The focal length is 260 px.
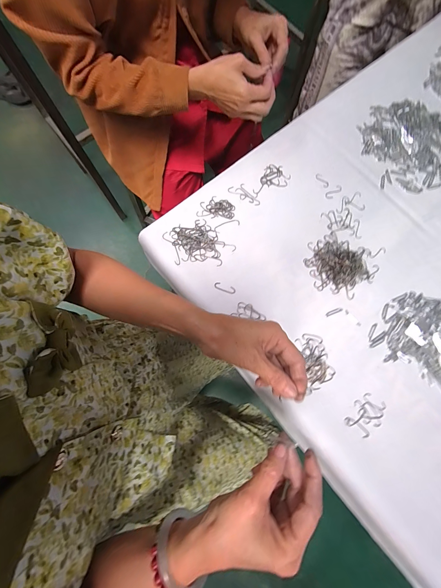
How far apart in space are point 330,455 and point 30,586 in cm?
37.9

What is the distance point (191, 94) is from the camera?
0.451 metres

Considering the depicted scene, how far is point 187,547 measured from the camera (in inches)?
8.93

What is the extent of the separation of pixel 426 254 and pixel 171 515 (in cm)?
57.3

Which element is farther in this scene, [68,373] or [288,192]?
[288,192]

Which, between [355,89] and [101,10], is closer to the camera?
[101,10]

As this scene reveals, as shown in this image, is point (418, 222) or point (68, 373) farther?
point (418, 222)

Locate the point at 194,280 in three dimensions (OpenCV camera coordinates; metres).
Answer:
(-0.047, -0.024, 0.455)

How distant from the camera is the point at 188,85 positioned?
16.75 inches

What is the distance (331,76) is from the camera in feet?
2.873

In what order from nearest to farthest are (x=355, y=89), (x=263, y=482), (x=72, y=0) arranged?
1. (x=263, y=482)
2. (x=72, y=0)
3. (x=355, y=89)

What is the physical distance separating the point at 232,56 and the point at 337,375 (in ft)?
1.778

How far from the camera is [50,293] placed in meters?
0.265

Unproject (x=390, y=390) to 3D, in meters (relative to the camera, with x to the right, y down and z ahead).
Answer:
(0.278, 0.157, 0.419)

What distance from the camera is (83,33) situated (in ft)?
1.297

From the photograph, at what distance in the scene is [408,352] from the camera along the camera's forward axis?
43.1 centimetres

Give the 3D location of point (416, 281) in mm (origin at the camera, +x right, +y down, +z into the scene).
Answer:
(354, -23, 463)

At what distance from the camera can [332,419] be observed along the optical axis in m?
0.407

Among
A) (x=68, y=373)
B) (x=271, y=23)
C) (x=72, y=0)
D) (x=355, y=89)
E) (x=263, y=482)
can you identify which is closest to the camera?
(x=263, y=482)

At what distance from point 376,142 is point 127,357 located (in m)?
0.637

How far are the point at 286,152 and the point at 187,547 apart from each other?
61.5 cm

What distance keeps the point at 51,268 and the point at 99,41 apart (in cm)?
42.6

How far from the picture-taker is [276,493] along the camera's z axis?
257mm
